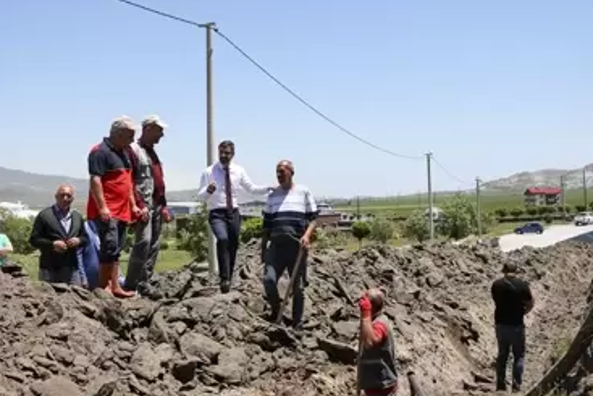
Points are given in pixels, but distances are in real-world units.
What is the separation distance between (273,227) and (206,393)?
2.25m

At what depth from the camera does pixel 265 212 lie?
878 centimetres

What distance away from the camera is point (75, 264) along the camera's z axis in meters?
8.24

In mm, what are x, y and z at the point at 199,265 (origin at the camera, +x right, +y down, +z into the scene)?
(-1694, 1183, 14135)

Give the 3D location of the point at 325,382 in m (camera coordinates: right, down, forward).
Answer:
(0.30, 1.90, 8.40)

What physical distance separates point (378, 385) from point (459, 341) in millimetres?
6525

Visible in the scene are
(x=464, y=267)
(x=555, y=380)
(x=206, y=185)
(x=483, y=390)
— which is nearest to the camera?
(x=555, y=380)

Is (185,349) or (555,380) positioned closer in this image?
(555,380)

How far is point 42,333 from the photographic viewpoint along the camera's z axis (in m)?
6.74

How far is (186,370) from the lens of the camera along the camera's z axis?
23.8 feet

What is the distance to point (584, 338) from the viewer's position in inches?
242

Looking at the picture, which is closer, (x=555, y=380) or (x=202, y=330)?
(x=555, y=380)

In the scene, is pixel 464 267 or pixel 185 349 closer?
pixel 185 349

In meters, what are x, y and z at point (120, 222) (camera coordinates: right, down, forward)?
(-1.79, 0.25, 8.19)

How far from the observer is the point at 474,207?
51376 millimetres

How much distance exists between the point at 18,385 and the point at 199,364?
1.94 m

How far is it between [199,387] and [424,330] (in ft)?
19.3

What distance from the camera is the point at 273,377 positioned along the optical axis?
8080mm

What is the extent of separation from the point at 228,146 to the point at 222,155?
5.5 inches

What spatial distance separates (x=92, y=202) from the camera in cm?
813

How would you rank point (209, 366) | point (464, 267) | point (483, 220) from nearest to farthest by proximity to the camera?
point (209, 366)
point (464, 267)
point (483, 220)

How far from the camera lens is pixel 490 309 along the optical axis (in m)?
16.2

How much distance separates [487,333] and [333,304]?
194 inches
